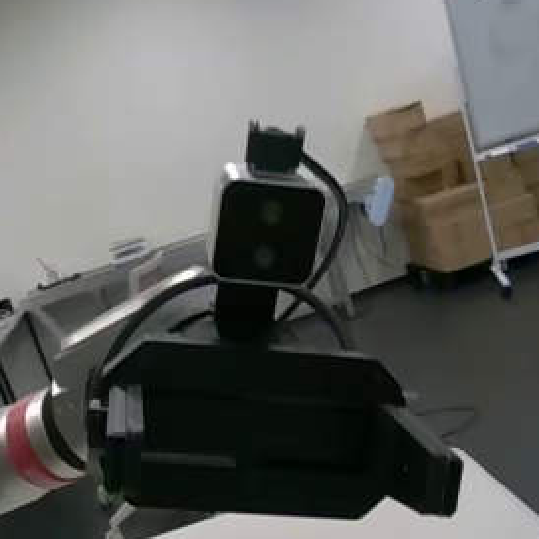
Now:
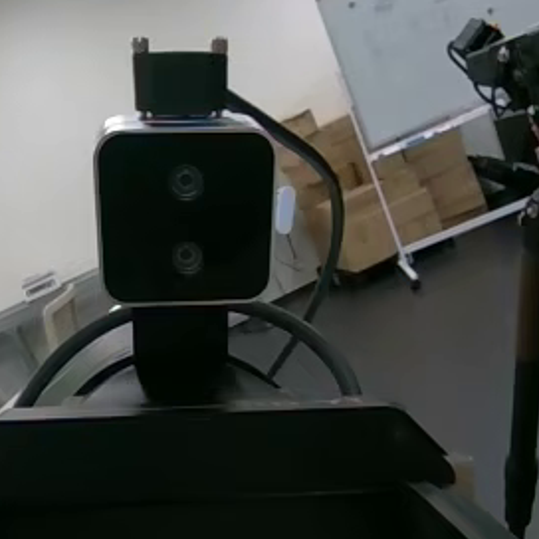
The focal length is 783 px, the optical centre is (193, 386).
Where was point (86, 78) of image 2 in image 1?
[198, 48]
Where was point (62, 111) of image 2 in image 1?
[170, 79]
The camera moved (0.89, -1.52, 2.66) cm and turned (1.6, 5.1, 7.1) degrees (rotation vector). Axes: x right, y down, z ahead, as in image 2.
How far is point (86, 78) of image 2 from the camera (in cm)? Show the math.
Same point in image 1: (198, 48)
Lens distortion: small
With the camera's turn undone = (198, 48) rotated by (-1.6, -5.1, -7.1) degrees = (88, 78)
Disparity in x = 88 − 86 = 2 px, too small to triangulate
Depth ≈ 485.1 cm
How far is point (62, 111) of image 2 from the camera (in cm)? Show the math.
Same point in image 1: (170, 79)
Lens distortion: small
With the camera's turn undone = (170, 79) rotated by (-1.6, -5.1, -7.1) degrees = (64, 111)
Disparity in x = 64 − 62 = 2 px, too small to triangulate
Depth ≈ 485.6 cm
